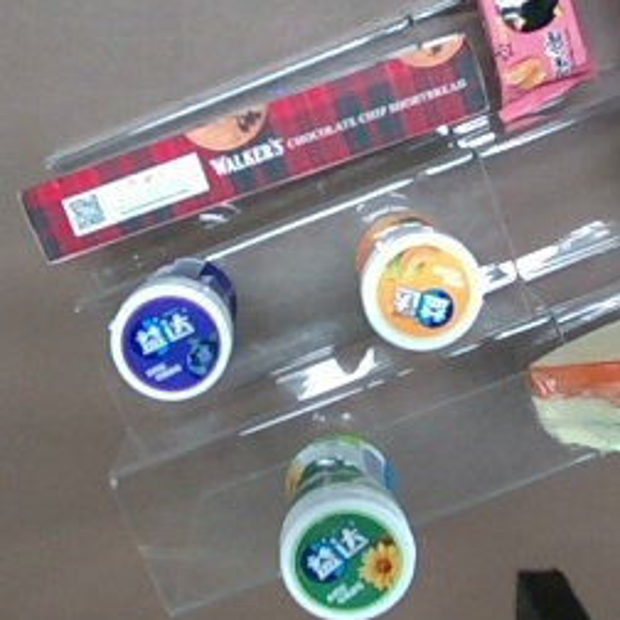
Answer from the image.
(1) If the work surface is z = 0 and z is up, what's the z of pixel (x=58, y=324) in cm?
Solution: 0.0
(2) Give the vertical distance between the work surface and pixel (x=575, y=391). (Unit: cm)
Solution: 17.8
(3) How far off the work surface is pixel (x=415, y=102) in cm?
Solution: 11.3
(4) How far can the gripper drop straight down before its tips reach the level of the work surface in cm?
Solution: 44.6
